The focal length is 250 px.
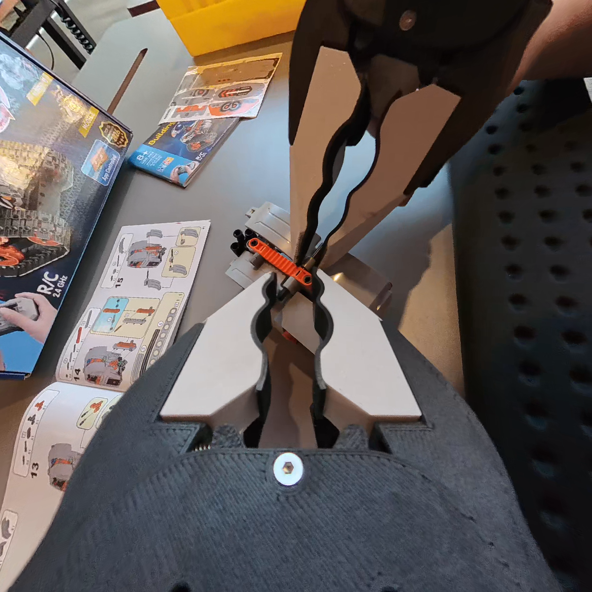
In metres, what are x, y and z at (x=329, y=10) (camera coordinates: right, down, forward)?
(0.014, -0.122, 0.106)

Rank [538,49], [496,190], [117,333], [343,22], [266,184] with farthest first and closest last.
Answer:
1. [266,184]
2. [117,333]
3. [496,190]
4. [538,49]
5. [343,22]

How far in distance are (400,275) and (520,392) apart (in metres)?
0.104

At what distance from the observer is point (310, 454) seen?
5.2 centimetres

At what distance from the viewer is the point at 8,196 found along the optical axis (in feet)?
0.771

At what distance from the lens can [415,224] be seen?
0.215 m

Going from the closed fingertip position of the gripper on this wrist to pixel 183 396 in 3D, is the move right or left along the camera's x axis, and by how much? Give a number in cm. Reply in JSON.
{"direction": "left", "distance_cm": 3.1}

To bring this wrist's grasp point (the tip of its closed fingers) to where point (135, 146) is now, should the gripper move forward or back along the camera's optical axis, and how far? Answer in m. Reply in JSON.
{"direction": "forward", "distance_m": 0.217}

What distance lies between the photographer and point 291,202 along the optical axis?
0.474 ft

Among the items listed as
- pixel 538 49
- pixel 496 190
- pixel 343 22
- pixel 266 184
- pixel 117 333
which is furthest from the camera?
pixel 266 184

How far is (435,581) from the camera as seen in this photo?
3.8 centimetres

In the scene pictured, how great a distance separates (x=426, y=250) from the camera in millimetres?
205

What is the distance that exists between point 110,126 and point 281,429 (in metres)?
0.408

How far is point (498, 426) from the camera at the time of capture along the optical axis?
140mm

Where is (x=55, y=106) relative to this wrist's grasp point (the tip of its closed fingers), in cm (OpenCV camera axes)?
(-26.5, -19.5, 12.1)

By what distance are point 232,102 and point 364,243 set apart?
0.968 feet

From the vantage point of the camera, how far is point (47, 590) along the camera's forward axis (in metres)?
0.038

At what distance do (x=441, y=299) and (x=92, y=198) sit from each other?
0.380 metres

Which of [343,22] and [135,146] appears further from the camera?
[135,146]

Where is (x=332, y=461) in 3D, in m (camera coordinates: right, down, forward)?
(0.007, 0.034, 0.051)

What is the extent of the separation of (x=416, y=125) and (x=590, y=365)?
16.0 cm

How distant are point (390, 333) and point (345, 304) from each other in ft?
0.073

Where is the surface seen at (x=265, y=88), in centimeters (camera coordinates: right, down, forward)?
(-4.2, -28.1, 33.7)

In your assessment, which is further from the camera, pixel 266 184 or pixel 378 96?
pixel 266 184

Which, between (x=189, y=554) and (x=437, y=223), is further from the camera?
(x=437, y=223)

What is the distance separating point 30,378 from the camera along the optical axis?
25.9 centimetres

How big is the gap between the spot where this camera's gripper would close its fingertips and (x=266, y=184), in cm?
16.9
